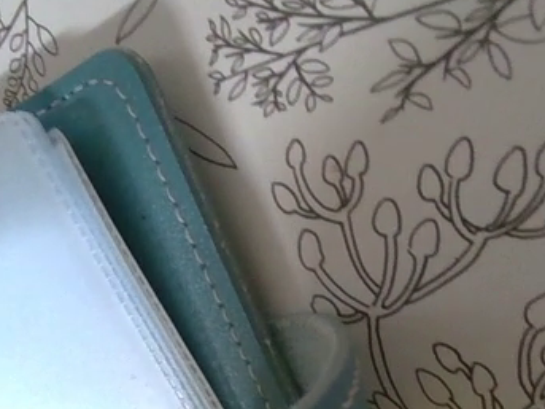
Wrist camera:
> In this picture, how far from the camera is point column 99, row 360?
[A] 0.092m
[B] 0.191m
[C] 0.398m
[A]
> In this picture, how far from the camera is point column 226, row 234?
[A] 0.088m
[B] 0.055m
[A]
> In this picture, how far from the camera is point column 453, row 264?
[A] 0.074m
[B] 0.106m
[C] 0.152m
[A]
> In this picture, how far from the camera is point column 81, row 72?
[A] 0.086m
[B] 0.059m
[A]
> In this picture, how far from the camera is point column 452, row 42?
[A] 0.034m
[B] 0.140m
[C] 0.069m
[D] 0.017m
[C]
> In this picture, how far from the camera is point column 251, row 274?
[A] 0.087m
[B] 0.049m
[A]
